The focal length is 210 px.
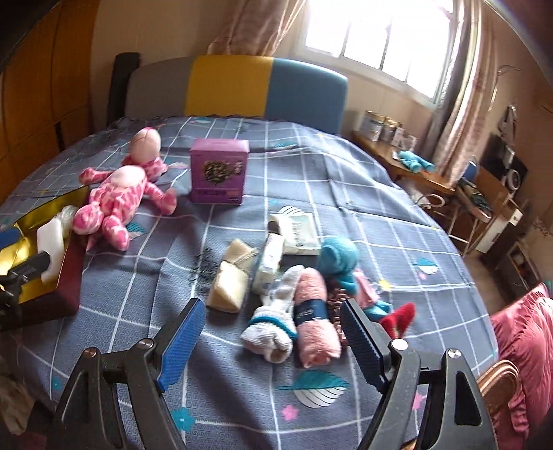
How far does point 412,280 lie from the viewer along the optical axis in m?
0.356

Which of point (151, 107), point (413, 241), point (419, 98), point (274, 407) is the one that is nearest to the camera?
point (274, 407)

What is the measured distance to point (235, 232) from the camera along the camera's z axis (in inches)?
14.57

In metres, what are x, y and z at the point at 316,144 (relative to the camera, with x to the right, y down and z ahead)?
(0.144, -0.314, 0.626)

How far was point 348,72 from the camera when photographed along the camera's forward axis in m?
0.923

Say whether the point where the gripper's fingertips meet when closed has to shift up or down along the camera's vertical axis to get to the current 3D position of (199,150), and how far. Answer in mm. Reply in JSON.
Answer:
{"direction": "up", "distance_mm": 194}

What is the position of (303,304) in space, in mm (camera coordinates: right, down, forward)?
(38, 76, 246)

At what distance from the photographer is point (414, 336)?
0.263 meters

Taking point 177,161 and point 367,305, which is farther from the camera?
point 177,161

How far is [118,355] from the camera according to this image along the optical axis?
6.2 cm

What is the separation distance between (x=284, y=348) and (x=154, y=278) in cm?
20.3

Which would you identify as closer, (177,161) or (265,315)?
(265,315)

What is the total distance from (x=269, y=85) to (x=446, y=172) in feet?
4.302

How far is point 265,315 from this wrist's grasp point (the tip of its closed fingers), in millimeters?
105

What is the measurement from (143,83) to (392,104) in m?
1.498

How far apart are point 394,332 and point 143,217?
44.6cm

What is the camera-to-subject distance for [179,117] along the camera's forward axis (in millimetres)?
716

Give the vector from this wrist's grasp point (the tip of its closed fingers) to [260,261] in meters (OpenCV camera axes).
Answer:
(-0.015, -0.011, 0.139)

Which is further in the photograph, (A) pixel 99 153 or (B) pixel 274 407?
(A) pixel 99 153

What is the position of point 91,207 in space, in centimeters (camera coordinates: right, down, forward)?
(-27.7, -5.3, 23.5)

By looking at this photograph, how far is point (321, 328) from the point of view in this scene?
0.220 meters

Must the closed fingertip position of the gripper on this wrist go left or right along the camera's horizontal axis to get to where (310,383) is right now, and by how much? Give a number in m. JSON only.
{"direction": "right", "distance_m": 0.044}

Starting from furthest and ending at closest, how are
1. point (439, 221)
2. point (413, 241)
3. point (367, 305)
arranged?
point (439, 221)
point (413, 241)
point (367, 305)

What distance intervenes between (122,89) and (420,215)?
1516mm

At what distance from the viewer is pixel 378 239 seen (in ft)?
1.406

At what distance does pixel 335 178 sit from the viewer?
1.782 ft

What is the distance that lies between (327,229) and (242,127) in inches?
22.43
